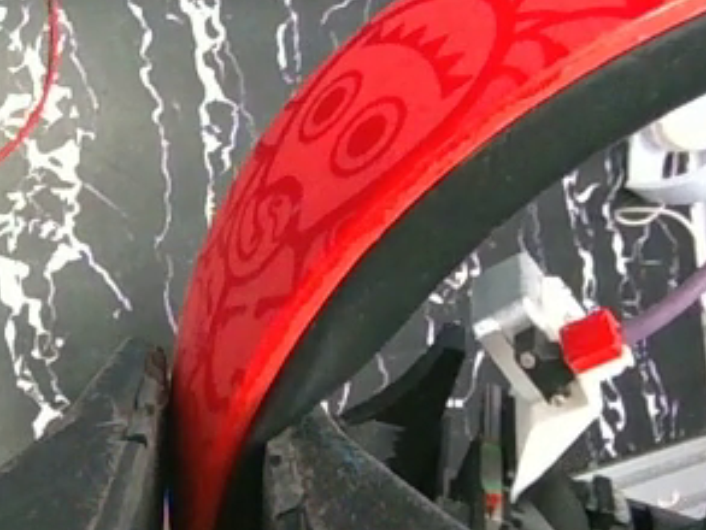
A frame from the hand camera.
Input: Along the viewing direction, how far away is the spot at pixel 442,92? I need it in inches. Format: JSON
Output: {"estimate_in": 3.9}
Input: Let me know the depth of the spot at pixel 644,408. I need it in inches. Format: JSON
Output: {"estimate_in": 31.1}
Input: the depth at the spot at pixel 326,490? I need it in inches. Format: JSON
Output: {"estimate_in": 3.6}
Input: From the camera, how far is the spot at pixel 54,336? I need it in inches. Format: JSON
Output: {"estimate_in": 21.1}
Input: Work out how far the spot at pixel 210,420 is from the camera's viewpoint. I need it in inches. Format: JSON
Output: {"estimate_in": 4.2}
